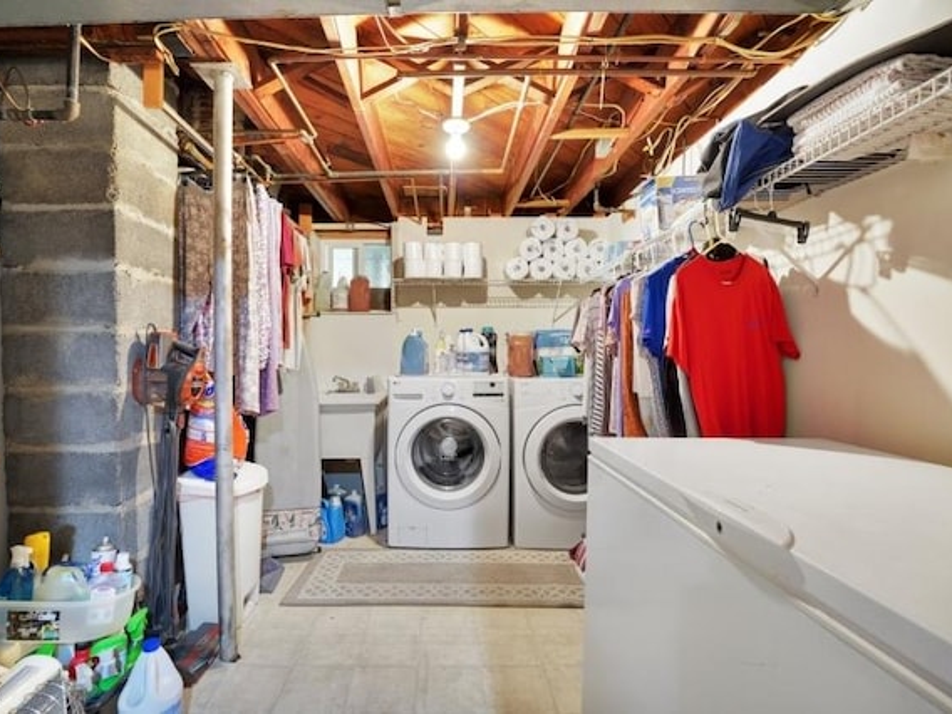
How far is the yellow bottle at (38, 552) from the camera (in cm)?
155.0
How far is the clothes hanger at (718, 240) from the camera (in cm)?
163.7
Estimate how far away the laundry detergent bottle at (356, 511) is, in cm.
311.3
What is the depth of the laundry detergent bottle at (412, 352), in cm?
352.7
